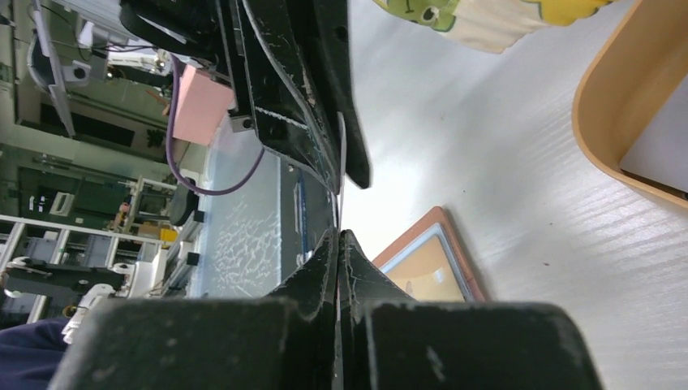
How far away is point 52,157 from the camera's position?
3644mm

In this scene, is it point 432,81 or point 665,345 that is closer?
point 665,345

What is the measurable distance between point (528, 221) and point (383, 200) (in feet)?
0.43

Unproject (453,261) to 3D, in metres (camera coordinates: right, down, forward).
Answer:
(0.070, 0.041, 0.221)

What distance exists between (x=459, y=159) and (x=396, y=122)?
8.9cm

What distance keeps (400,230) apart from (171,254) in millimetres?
847

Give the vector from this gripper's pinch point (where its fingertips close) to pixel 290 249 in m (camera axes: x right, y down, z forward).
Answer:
(-0.061, 0.046, 0.270)

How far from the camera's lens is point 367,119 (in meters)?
0.36

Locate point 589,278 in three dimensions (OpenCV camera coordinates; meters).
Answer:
(0.118, 0.039, 0.166)

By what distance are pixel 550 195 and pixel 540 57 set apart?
0.294ft

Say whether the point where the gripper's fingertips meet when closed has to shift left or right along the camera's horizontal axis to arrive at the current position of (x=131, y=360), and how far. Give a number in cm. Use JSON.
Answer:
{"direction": "left", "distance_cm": 1.7}

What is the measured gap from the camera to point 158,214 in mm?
4038

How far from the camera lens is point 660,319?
0.14m

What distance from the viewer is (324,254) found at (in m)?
0.11

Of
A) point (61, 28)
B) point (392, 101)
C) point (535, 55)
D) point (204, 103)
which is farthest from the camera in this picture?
point (204, 103)

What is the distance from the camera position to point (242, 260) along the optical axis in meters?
0.55

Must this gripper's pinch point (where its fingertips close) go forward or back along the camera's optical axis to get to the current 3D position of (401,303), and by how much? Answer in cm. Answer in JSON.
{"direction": "back", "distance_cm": 11.5}

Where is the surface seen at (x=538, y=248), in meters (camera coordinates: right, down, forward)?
(0.106, 0.028, 0.189)

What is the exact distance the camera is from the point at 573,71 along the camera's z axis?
0.646 feet

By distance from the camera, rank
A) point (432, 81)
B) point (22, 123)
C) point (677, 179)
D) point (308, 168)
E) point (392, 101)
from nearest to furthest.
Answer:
point (677, 179) → point (308, 168) → point (432, 81) → point (392, 101) → point (22, 123)

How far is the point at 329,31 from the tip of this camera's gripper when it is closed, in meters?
0.11

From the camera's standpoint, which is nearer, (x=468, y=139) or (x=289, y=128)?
(x=289, y=128)

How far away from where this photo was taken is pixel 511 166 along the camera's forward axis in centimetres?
21.4

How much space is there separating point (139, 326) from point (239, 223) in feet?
1.95

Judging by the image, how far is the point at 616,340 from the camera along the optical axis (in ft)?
0.50

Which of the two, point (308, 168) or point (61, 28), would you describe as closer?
point (308, 168)

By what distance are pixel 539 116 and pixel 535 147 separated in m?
0.02
